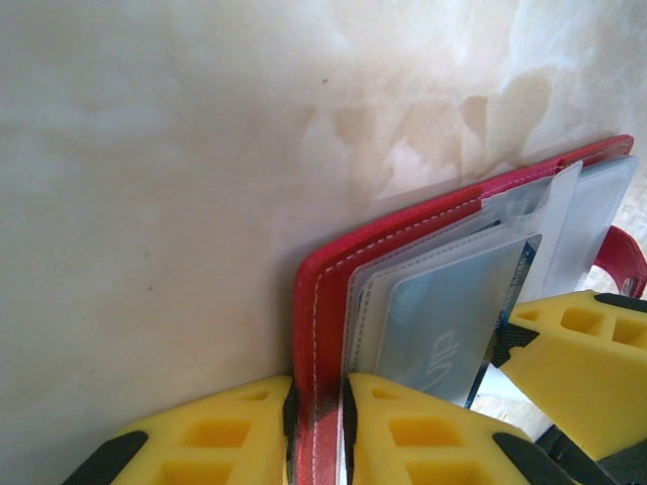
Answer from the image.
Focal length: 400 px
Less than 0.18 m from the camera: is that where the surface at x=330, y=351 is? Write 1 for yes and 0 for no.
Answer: 1
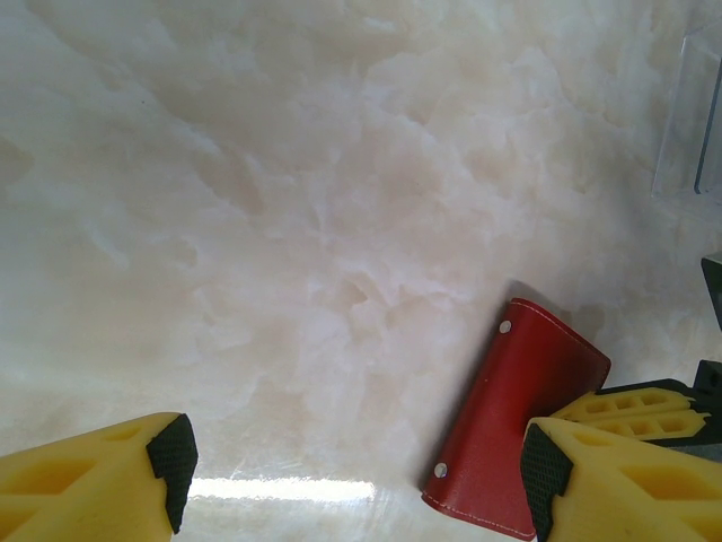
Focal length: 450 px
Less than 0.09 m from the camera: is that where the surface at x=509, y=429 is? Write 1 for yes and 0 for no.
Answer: 0
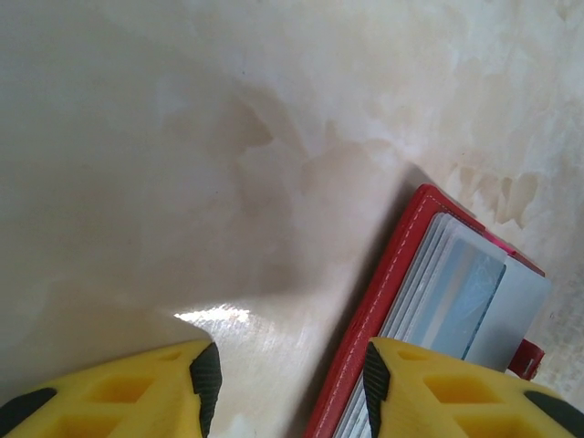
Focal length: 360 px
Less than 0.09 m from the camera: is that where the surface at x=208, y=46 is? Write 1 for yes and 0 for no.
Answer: 1
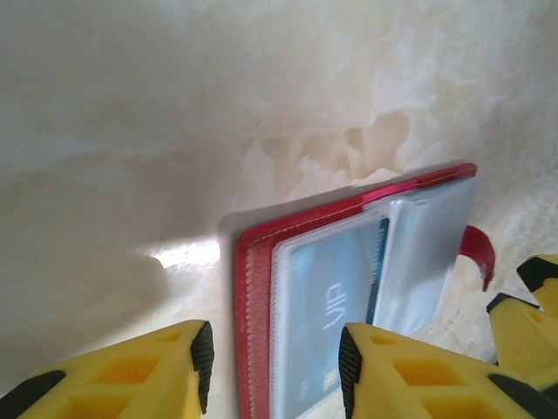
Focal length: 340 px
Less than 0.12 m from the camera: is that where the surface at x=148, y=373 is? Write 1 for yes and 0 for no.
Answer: 1
